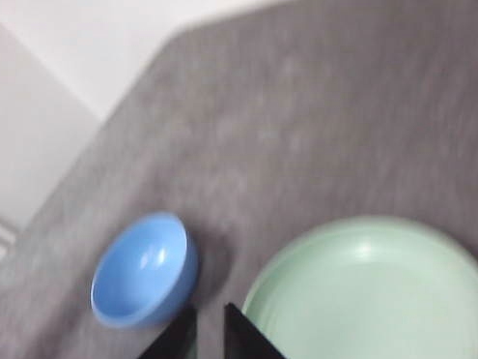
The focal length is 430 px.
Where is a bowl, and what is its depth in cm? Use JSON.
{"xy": [145, 270], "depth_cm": 53.7}
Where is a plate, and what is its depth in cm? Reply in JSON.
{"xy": [376, 327], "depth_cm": 34.4}
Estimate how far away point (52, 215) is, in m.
0.800
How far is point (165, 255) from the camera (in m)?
0.531
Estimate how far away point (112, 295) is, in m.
0.511
